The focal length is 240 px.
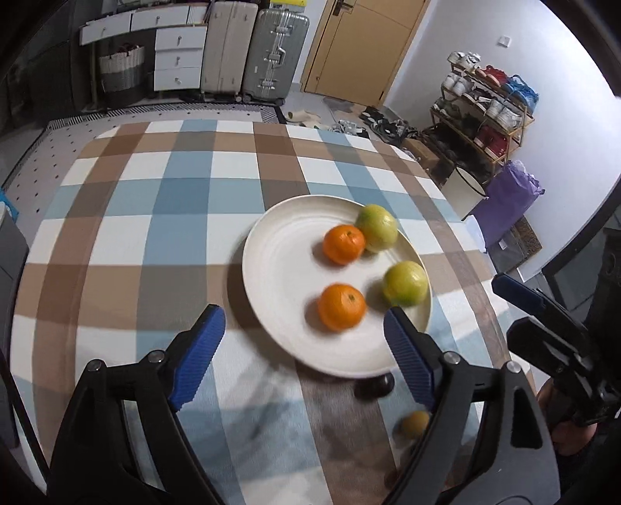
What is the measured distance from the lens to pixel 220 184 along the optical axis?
0.914ft

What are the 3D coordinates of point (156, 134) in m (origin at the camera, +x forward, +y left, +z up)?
(0.309, 0.245, 0.180)

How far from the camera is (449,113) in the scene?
1.235 meters

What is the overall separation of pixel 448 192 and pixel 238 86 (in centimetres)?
151.2

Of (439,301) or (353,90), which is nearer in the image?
(439,301)

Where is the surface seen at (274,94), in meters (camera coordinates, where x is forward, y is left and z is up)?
(1.451, 0.216, 1.062)

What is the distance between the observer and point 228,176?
0.958 feet

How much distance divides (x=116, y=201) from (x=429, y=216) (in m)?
0.469

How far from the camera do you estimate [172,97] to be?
1299mm

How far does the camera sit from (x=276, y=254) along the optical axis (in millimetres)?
230

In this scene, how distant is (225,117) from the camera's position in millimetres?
1255

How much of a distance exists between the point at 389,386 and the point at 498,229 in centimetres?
142.1

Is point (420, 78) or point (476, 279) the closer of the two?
point (476, 279)

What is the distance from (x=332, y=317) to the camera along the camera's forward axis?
18.3 centimetres

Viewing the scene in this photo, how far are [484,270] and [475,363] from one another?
0.194 m

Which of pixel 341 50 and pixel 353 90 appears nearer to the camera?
pixel 341 50

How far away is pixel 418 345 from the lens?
7.9cm

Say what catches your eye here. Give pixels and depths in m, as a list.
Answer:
- plate (280, 272): 0.222 m
